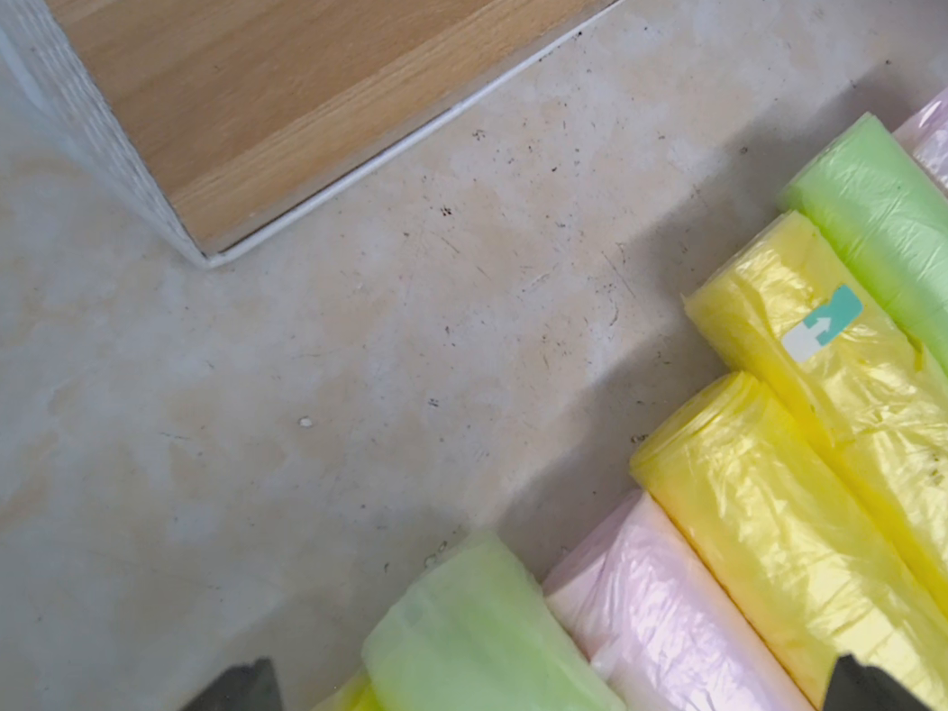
The gripper's remaining advance to be level with the pink roll seen at [697, 686] is 4.9 cm.
The gripper's remaining advance to be level with the green roll seen at [494, 704] is 3.6 cm.
To face the green roll seen at [494, 704] head-on, the hand should translate 1.1 cm left and 5.7 cm down.
Horizontally, the pink roll seen at [697, 686] is offset from the gripper to the right.
